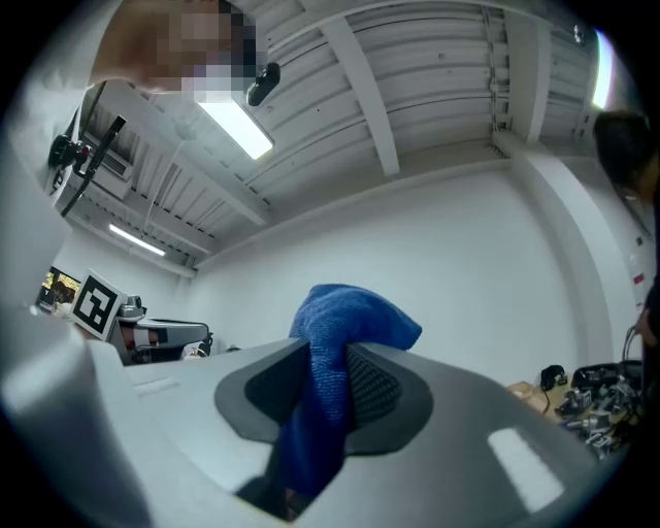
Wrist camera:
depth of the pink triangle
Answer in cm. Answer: Not in the image
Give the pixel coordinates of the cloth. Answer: 335,344
